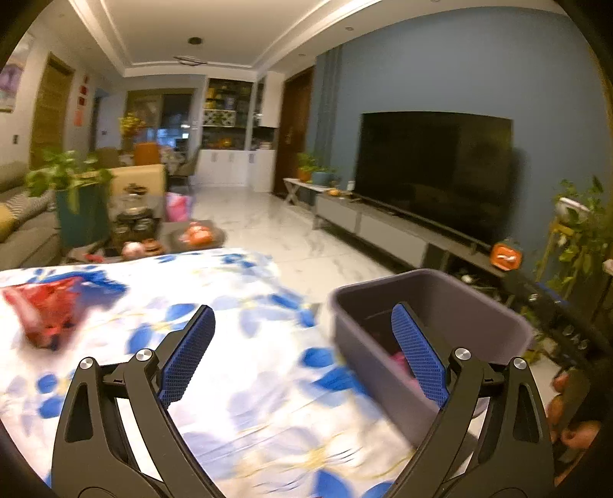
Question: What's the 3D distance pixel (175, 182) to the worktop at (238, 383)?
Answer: 3856 mm

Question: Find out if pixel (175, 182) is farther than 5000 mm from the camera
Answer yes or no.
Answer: no

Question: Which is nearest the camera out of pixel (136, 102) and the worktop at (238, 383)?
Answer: the worktop at (238, 383)

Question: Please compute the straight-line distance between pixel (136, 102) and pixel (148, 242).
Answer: 4834 mm

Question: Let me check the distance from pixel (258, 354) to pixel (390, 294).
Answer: 223 mm

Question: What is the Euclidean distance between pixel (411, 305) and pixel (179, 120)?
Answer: 5138 mm

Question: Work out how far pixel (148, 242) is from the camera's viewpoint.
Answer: 643 mm

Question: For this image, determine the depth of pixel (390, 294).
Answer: 338 mm

